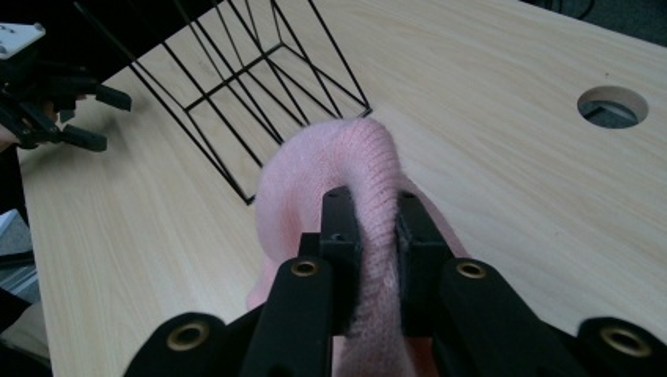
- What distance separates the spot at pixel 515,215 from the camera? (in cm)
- approx. 26.9 cm
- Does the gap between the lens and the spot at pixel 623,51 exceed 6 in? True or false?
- true
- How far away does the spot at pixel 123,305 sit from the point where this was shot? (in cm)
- approx. 31.8 cm
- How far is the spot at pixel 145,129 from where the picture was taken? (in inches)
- approx. 17.5 in
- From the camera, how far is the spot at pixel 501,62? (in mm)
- approx. 354 mm
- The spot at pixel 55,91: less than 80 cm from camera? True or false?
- true
